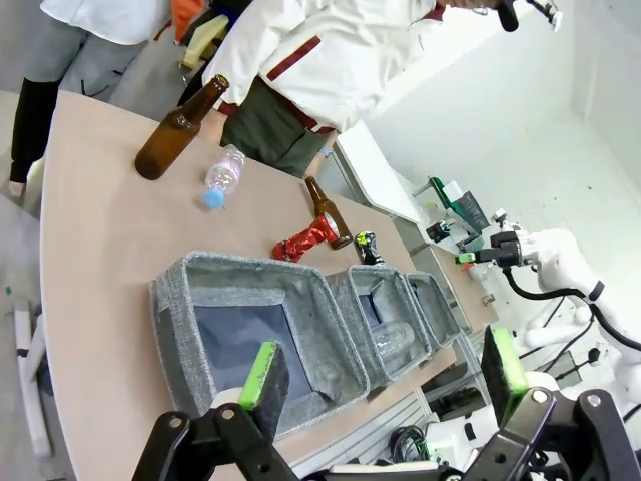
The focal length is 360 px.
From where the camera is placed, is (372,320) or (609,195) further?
(609,195)

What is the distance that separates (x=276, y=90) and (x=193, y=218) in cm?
37.5

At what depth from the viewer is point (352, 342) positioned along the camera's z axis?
0.553 m

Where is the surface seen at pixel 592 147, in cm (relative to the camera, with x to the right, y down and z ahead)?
(225.3, -80.9, 233.7)

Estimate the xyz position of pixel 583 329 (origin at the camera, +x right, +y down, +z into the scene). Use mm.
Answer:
(1354, 430, 1493)

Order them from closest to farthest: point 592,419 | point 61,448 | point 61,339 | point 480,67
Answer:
point 592,419 < point 61,339 < point 61,448 < point 480,67

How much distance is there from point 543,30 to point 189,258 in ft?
7.223

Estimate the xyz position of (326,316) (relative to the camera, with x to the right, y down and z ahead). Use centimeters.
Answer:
(0.9, 11.3, 57.4)

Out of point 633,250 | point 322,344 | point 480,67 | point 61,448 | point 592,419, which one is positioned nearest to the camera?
point 592,419

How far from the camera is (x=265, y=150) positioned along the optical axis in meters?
0.866

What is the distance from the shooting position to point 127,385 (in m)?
0.331

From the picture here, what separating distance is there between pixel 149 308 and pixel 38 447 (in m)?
0.788

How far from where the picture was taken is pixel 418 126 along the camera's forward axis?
2112mm

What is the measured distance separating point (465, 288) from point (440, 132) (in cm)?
101.7

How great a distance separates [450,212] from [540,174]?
4.192ft

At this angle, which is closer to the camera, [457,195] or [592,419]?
[592,419]

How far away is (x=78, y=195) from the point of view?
38.8 centimetres

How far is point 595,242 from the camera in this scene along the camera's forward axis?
7.552 ft

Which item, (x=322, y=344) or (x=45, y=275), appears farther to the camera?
(x=322, y=344)

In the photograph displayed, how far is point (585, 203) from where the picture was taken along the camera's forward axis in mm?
2374

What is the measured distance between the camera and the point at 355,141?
1589 millimetres

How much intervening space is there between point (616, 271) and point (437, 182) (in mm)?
1711

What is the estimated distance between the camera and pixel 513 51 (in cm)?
166.4
